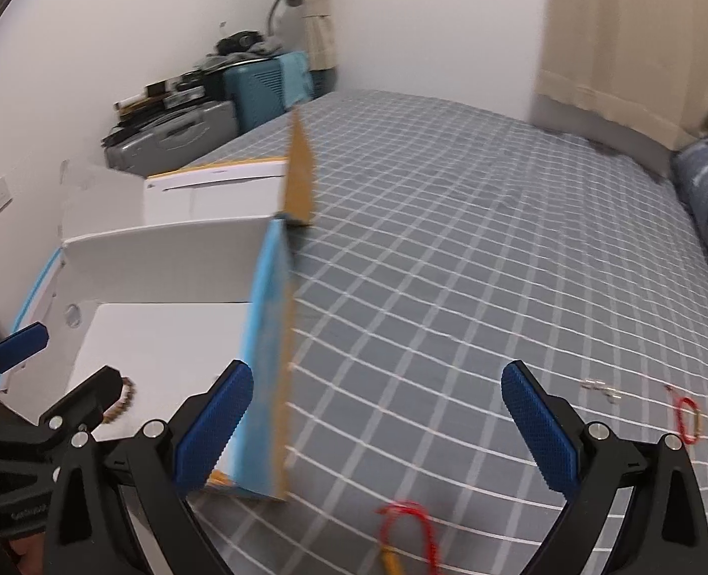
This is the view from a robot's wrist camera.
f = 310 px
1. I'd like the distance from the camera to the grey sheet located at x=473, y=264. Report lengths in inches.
Approx. 16.6 inches
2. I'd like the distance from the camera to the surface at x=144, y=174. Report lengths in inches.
Approx. 27.8 inches
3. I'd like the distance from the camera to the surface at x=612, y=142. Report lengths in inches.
Approx. 28.1 inches
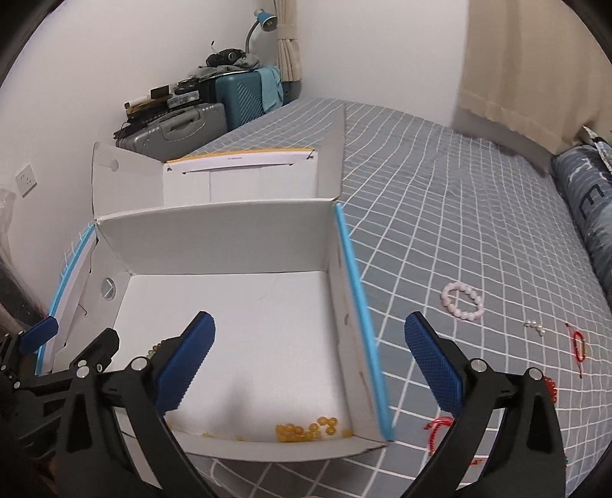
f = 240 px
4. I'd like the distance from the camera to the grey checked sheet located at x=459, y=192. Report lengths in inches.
Approx. 22.3 inches
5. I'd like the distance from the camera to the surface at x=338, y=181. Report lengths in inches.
Approx. 10.0 inches
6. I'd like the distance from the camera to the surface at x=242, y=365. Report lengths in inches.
Approx. 9.3 inches
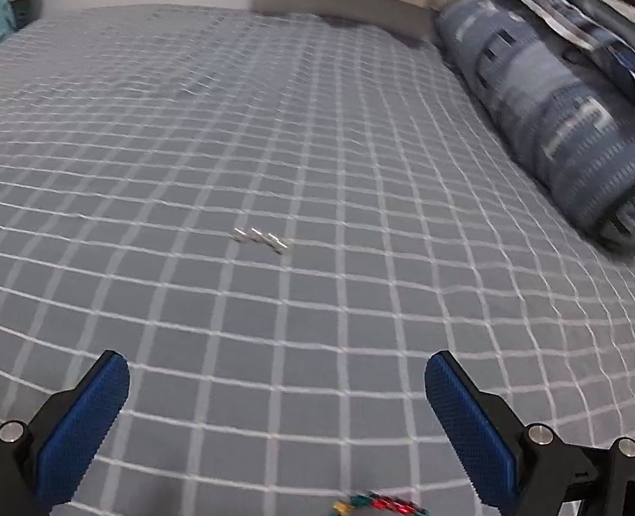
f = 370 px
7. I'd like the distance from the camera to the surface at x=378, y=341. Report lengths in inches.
Approx. 11.5 inches
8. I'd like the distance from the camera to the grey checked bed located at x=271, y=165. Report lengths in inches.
Approx. 17.8 inches
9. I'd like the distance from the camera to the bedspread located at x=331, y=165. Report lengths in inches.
Approx. 18.9 inches
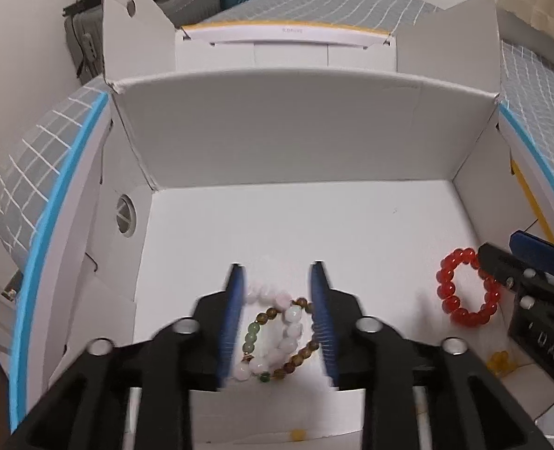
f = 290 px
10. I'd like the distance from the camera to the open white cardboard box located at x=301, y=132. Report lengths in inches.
Approx. 8.7 inches
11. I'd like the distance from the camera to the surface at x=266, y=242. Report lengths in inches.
Approx. 9.4 inches
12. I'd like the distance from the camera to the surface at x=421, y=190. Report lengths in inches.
Approx. 10.8 inches
